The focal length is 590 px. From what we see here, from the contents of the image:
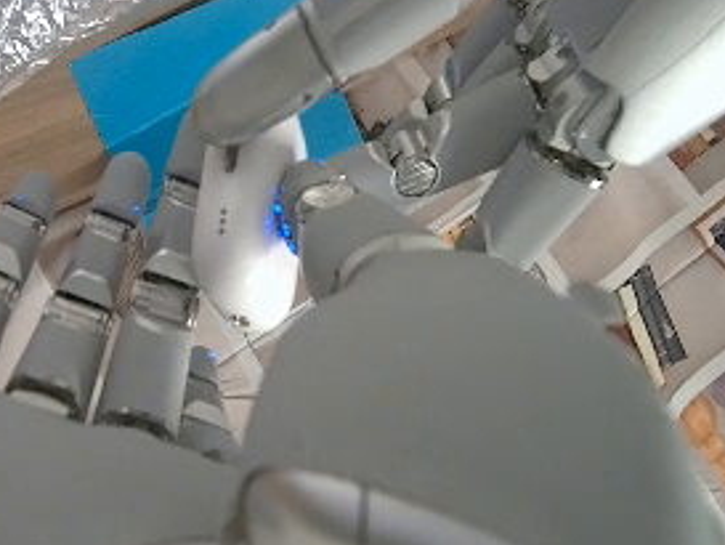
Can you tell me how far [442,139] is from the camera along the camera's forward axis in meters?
0.19

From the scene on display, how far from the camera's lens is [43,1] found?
0.784 ft

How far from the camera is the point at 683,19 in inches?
5.96

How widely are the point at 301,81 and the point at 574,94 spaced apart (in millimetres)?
72

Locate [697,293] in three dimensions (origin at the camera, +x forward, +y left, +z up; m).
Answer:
(0.821, -0.362, -0.024)

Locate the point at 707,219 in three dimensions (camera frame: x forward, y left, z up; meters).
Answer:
(0.849, -0.383, 0.056)

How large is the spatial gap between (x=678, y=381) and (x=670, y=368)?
0.051ft

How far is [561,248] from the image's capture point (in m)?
0.77

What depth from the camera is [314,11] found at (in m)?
0.13

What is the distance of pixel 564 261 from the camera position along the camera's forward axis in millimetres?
769

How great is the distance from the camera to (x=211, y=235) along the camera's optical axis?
142 millimetres

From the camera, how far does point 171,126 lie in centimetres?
50.5

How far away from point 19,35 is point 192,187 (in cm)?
16.5

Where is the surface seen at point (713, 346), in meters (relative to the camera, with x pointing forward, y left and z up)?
(0.811, -0.373, -0.080)

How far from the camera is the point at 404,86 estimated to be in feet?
2.45

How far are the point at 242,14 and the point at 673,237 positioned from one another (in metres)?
0.60
